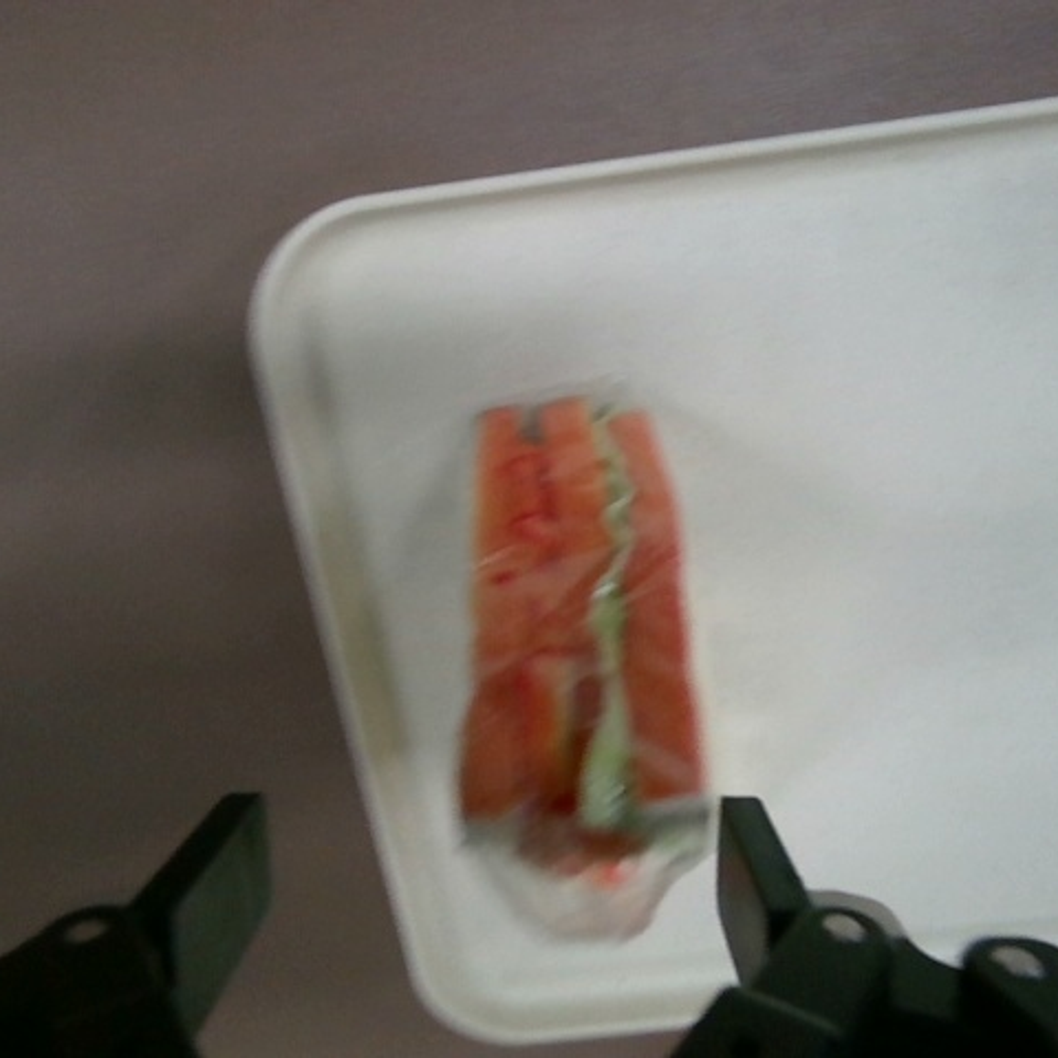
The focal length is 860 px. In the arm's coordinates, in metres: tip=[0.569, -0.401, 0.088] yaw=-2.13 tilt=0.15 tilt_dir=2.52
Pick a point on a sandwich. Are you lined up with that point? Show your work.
Sandwich: at (583, 640)
Going straight down, the gripper lands at: (500, 814)
Error right in the image ~ 0.016 m
Error up in the image ~ 0.030 m
Image right, in the arm's axes = (cos(yaw), sin(yaw)) = (cos(-2.13), sin(-2.13)) = (-0.531, -0.848)
Image up, in the arm's axes = (-sin(yaw), cos(yaw)) = (0.848, -0.531)
Move = error right * image right + error up * image up = 0.016 * (-0.531, -0.848) + 0.030 * (0.848, -0.531) = (0.017, -0.029) m
Goal = tip + move = (0.569, -0.401) + (0.017, -0.029) = (0.586, -0.430) m
Length of the move = sqrt(0.017**2 + (-0.029)**2) = 0.034 m
Lined up (within 0.02 m)? 0.034 >= 0.02, so no
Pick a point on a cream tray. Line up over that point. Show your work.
Cream tray: at (957, 439)
Going straight down, the gripper lands at: (500, 814)
Error right in the image ~ 0.118 m
Error up in the image ~ 0.055 m
Image right, in the arm's axes = (cos(yaw), sin(yaw)) = (cos(-2.13), sin(-2.13)) = (-0.531, -0.848)
Image up, in the arm's axes = (-sin(yaw), cos(yaw)) = (0.848, -0.531)
Move = error right * image right + error up * image up = 0.118 * (-0.531, -0.848) + 0.055 * (0.848, -0.531) = (-0.016, -0.129) m
Goal = tip + move = (0.569, -0.401) + (-0.016, -0.129) = (0.553, -0.530) m
Length of the move = sqrt((-0.016)**2 + (-0.129)**2) = 0.130 m
Lined up to begin with (within 0.02 m)? 0.130 >= 0.02, so no
